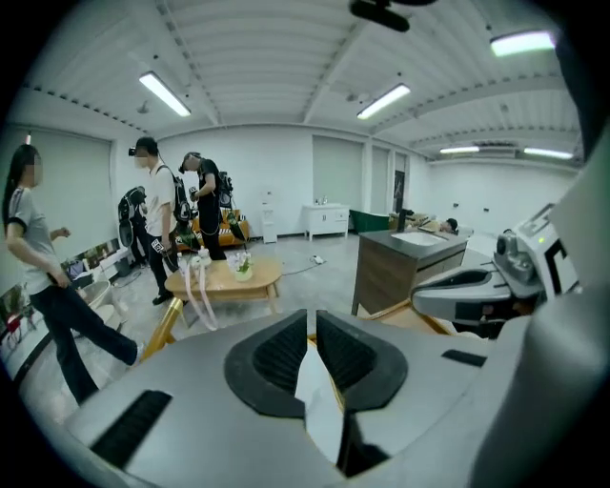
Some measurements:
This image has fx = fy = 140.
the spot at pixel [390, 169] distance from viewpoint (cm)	383
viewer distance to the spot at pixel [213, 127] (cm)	225
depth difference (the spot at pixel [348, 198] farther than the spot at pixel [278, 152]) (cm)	88
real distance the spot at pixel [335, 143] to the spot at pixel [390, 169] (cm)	193
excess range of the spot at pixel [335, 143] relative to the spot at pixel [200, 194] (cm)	200
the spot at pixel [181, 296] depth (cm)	83
